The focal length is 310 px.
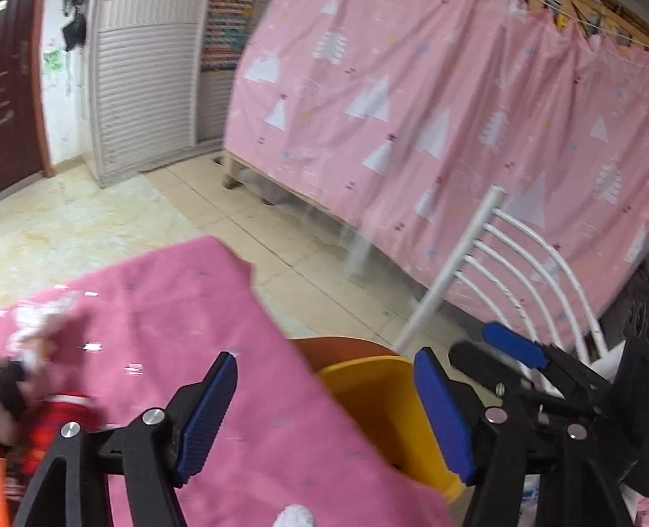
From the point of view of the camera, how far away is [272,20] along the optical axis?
120.7cm

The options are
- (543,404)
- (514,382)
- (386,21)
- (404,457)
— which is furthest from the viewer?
(386,21)

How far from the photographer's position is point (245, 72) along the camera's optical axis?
136.7cm

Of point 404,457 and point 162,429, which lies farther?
point 404,457

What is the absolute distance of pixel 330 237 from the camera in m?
1.495

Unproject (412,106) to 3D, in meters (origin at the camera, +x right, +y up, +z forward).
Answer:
(0.341, 0.615, 1.046)

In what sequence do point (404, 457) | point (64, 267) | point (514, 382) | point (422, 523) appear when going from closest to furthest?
1. point (514, 382)
2. point (422, 523)
3. point (404, 457)
4. point (64, 267)

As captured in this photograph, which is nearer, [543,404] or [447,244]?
[543,404]

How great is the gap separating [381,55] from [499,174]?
26.75 inches

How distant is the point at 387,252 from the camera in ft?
4.122

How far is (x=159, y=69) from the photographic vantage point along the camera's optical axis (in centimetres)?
142.4

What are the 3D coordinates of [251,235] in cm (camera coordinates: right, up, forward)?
(-37.4, 14.4, 153.5)

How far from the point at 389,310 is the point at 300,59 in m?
1.255

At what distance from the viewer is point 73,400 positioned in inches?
5.92

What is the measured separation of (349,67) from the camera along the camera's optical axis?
113.7 centimetres

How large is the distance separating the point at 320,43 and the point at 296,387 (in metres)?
1.427

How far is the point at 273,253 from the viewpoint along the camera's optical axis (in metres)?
1.475

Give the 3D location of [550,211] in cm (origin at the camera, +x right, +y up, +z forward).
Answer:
(84.5, 20.8, 91.1)

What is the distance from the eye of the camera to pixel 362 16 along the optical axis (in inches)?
39.53

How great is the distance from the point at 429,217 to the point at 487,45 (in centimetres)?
73.7

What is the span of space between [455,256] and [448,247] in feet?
2.142

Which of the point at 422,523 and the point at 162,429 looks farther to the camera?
the point at 422,523

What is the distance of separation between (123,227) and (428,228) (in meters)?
1.494
